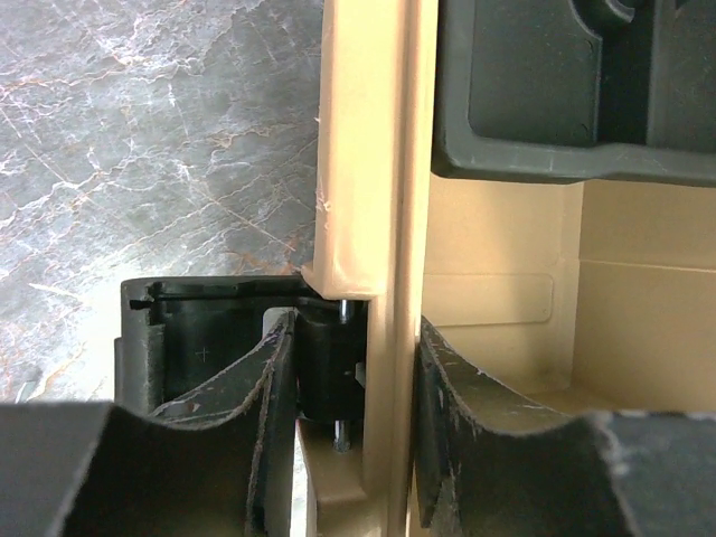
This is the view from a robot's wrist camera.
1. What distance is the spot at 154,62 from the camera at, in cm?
24.2 centimeters
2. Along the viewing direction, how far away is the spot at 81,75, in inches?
9.1 inches
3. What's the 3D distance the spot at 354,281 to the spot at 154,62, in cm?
21.2 centimeters
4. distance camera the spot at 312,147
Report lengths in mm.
271 millimeters
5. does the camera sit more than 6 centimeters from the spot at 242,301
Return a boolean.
true
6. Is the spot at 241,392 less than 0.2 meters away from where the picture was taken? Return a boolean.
true
